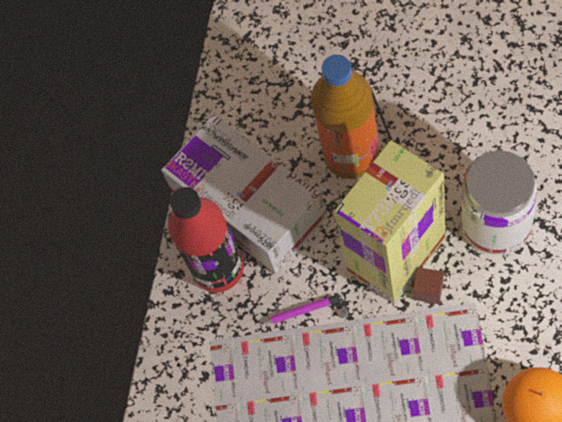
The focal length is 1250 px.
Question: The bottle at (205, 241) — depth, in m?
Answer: 1.29m

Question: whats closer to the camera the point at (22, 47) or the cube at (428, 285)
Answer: the cube at (428, 285)

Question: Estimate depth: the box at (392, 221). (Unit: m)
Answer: 1.23m

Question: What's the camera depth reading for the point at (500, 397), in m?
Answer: 1.32m

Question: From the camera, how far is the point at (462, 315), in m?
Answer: 1.36m

